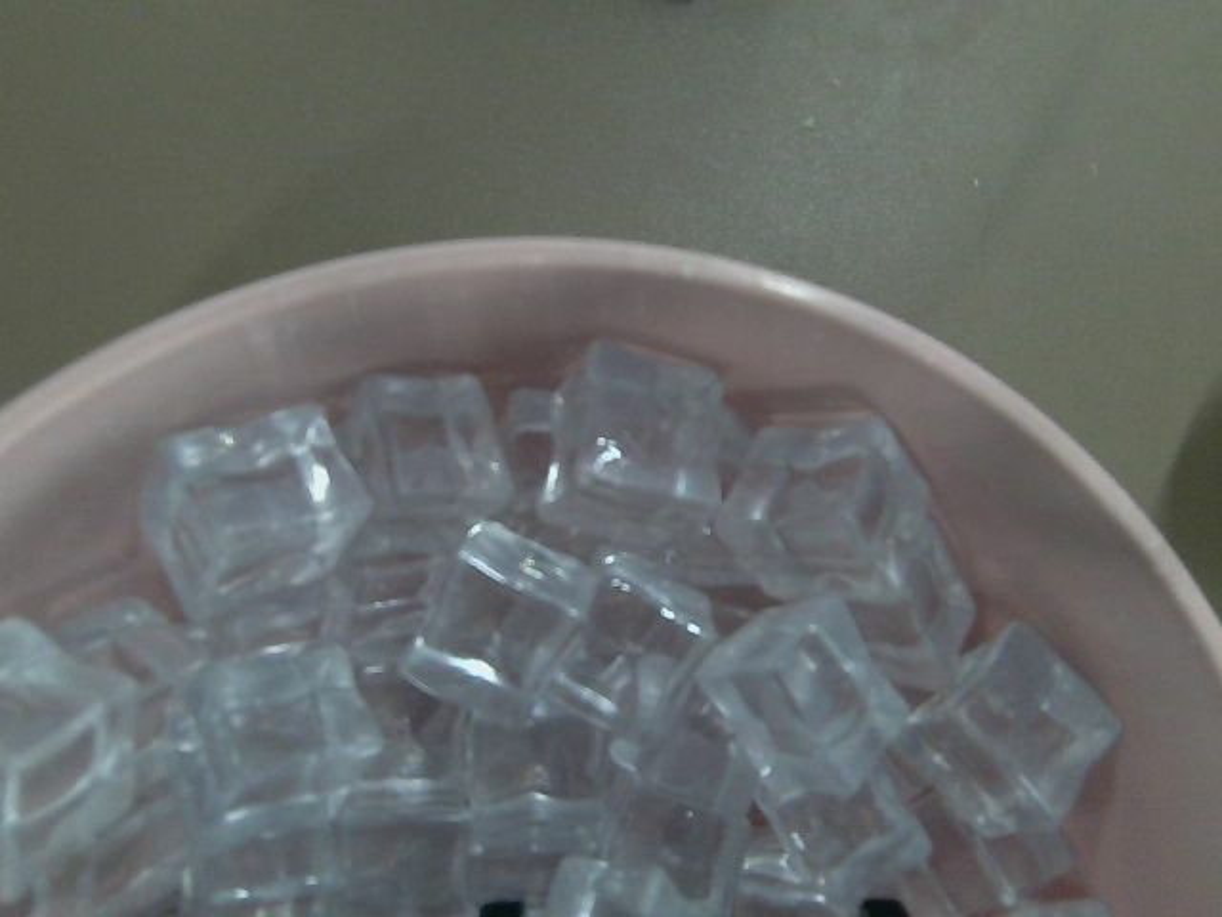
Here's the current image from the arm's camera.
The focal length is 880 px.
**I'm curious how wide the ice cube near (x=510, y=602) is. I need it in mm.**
It's about 22 mm across.

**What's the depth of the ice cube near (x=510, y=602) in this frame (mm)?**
It's about 138 mm away.

